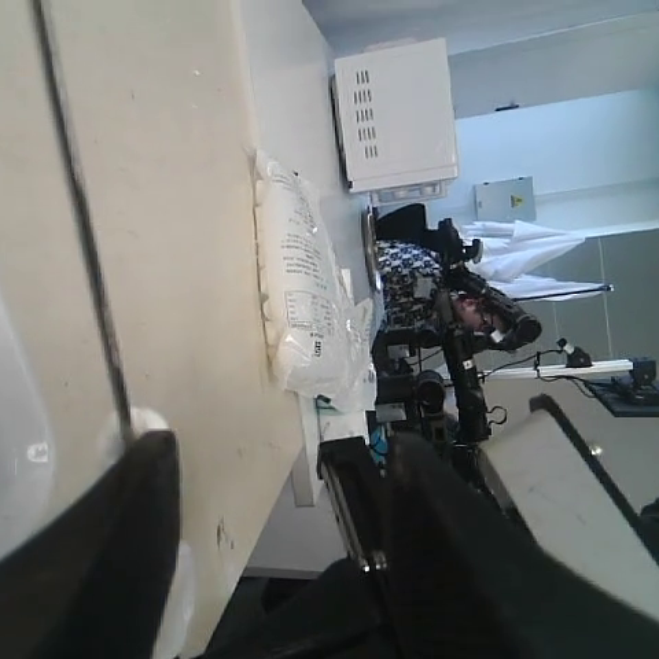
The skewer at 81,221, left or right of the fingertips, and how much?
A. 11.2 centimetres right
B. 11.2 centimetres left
B. 11.2 centimetres left
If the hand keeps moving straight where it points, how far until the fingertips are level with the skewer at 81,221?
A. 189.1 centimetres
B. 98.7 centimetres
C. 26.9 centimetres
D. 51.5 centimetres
C. 26.9 centimetres
